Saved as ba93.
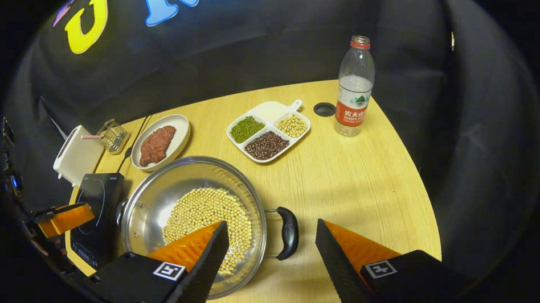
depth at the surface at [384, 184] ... 269mm
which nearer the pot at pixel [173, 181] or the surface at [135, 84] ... The pot at pixel [173, 181]
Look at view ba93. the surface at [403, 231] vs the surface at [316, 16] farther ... The surface at [316, 16]
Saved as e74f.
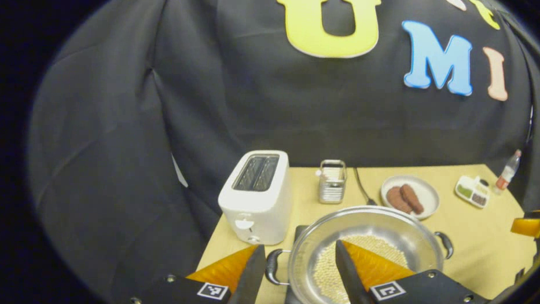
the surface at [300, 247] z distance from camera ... 271mm
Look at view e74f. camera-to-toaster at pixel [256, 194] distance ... 369mm
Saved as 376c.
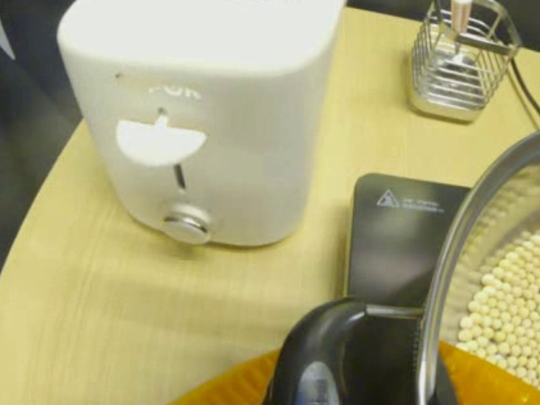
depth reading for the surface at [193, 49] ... 142mm
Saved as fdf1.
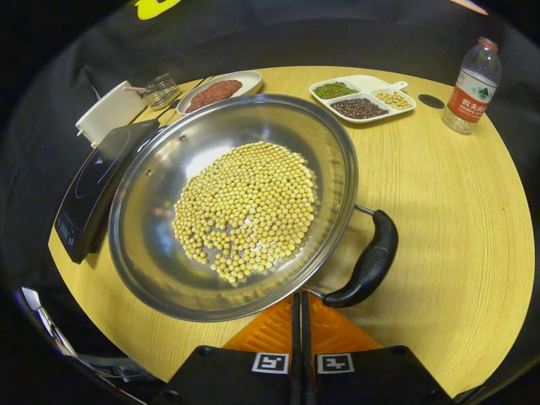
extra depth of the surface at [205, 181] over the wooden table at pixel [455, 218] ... 94mm
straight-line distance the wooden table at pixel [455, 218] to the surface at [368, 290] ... 156mm
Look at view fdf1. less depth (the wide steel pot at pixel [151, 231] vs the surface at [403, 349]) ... The surface at [403, 349]
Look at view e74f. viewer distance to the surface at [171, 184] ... 692mm
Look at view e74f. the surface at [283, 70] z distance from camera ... 540mm
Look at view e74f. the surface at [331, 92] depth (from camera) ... 550mm
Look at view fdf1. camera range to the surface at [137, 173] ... 239mm
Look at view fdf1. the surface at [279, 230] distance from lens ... 195mm
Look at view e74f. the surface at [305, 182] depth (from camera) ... 629mm
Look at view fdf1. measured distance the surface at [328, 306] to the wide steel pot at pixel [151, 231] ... 213mm
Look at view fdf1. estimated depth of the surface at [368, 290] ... 106mm
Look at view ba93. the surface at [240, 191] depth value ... 284mm
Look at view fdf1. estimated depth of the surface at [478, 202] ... 156mm
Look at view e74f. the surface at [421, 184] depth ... 483mm
